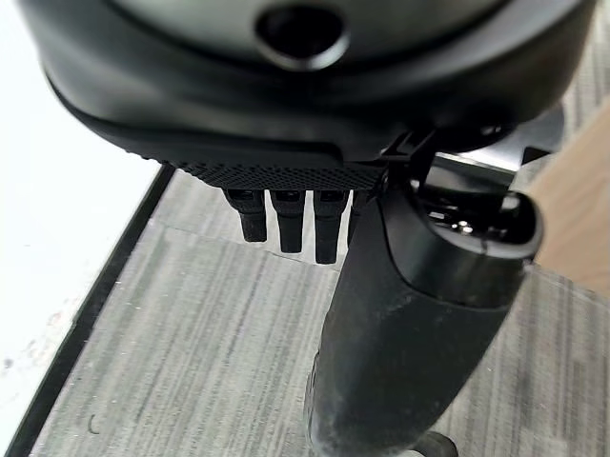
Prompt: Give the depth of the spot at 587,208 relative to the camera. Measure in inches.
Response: About 15.1 inches.

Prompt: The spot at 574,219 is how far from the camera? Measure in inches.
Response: About 16.1 inches.

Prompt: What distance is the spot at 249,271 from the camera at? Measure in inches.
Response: About 24.1 inches.

